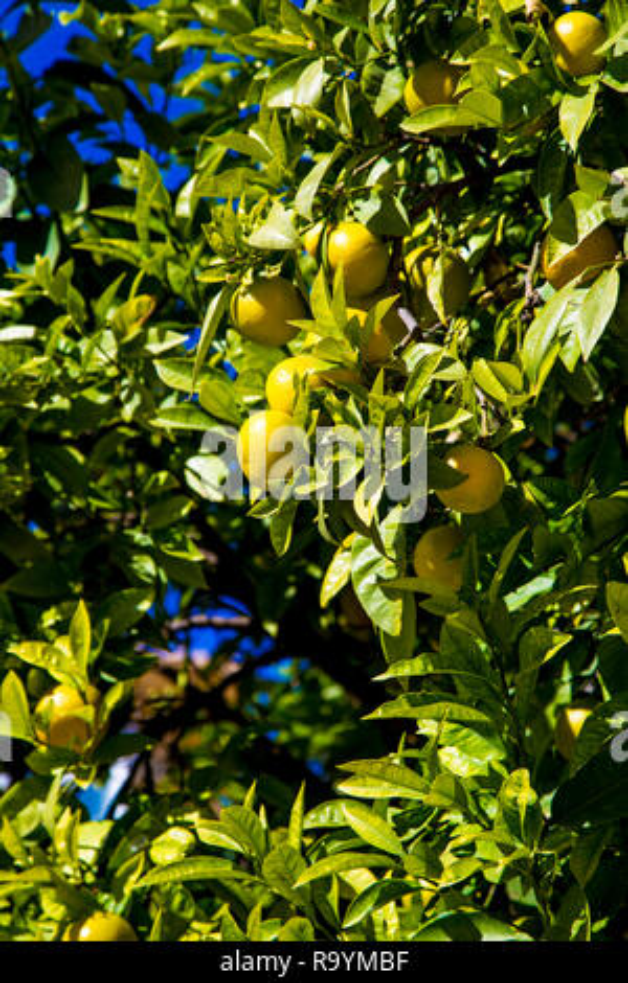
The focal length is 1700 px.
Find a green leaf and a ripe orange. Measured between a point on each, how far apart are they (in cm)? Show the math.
Green leaf: pixel (430, 710), depth ≈ 147.5 cm
Ripe orange: pixel (302, 371), depth ≈ 153.1 cm
Gap in the image plane ≈ 31.9 cm
Depth gap = 153.1 - 147.5 = 5.6 cm
Total distance = √(gap in the image plane² + depth gap²) = √(31.9² + 5.6²) = 32.4 cm
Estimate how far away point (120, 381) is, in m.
2.003
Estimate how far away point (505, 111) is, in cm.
152.8
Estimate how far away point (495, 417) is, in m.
1.572
